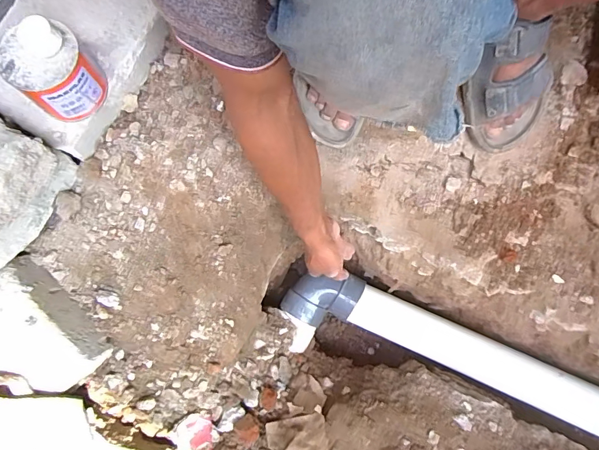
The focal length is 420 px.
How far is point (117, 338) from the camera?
0.640 m

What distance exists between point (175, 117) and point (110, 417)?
47.3 centimetres

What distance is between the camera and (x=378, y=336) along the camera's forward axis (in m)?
0.846

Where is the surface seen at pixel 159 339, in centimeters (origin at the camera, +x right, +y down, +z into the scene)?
(-21.9, 17.8, 65.2)

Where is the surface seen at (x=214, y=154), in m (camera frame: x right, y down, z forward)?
(-0.125, -0.103, 0.610)

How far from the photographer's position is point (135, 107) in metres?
0.658

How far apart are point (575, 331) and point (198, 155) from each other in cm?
64.5

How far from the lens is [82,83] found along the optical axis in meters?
0.536

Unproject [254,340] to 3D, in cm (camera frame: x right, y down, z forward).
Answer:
(-7.8, 19.8, 71.8)

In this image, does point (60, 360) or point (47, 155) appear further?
point (60, 360)

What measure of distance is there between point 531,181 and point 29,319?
74.8 centimetres

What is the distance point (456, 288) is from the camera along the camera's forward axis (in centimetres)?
70.5

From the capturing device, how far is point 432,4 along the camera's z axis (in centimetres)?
19.5

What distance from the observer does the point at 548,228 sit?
0.642 m

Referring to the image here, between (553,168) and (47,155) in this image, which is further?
(553,168)

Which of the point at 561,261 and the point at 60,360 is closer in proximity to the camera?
the point at 60,360

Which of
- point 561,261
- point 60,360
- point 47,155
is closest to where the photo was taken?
point 47,155

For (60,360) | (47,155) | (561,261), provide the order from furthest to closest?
(561,261) → (60,360) → (47,155)

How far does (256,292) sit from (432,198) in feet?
1.061

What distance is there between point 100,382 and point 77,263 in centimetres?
19.4

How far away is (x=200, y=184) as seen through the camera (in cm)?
61.6

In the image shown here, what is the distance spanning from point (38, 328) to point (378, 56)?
0.591m

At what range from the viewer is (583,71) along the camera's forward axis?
58.5 centimetres
